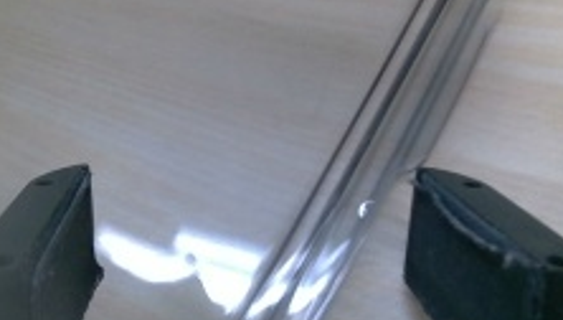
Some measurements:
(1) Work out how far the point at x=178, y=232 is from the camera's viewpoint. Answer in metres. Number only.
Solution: 0.129
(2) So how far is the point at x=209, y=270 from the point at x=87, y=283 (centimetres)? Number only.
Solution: 3.7
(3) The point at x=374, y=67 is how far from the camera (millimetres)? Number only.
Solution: 138
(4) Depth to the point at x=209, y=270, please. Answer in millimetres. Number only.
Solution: 123
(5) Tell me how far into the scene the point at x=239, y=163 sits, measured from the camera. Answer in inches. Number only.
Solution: 5.3
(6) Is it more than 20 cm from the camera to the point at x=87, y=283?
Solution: nope
